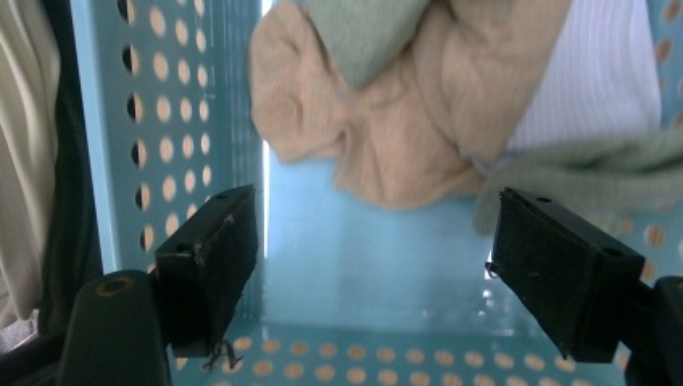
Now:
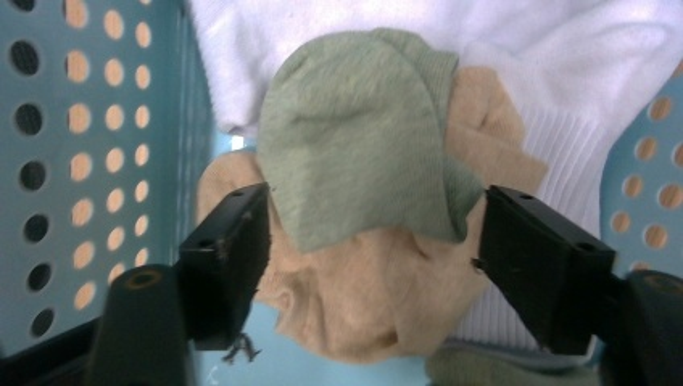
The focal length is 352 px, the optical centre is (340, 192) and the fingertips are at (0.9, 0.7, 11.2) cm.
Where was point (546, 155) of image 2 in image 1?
out of view
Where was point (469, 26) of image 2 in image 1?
out of view
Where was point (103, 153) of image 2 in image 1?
out of view
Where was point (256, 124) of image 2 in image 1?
out of view
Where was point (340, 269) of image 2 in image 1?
[391, 114]
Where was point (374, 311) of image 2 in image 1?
[428, 152]
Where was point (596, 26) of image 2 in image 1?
out of view
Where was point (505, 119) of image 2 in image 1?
out of view
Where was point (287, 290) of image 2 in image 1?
[343, 130]
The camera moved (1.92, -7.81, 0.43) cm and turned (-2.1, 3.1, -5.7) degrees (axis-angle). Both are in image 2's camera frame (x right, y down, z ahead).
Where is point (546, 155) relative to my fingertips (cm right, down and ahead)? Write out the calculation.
Match in image 1: out of view, so can't triangulate
Depth by eye: about 13.4 cm
Right of the camera = (x - centre x) * depth / focal length = (546 - 340) * 13.4 / 352 = 7.8 cm
Down from the camera = (y - centre y) * depth / focal length = (155 - 192) * 13.4 / 352 = -1.4 cm
From the fingertips = (right, down, depth) - fingertips = (7.8, -1.4, 13.4) - (0.9, 0.7, 11.2) = (6.9, -2.1, 2.2) cm
Is that point where the fingertips would close? no
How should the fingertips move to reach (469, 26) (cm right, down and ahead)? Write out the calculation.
Match in image 1: out of view, so can't triangulate
Depth by eye: about 13.5 cm
Right of the camera = (x - centre x) * depth / focal length = (469 - 340) * 13.5 / 352 = 4.9 cm
Down from the camera = (y - centre y) * depth / focal length = (26 - 192) * 13.5 / 352 = -6.4 cm
From the fingertips = (right, down, depth) - fingertips = (4.9, -6.4, 13.5) - (0.9, 0.7, 11.2) = (4.0, -7.1, 2.3) cm
Is that point where the fingertips would close? no
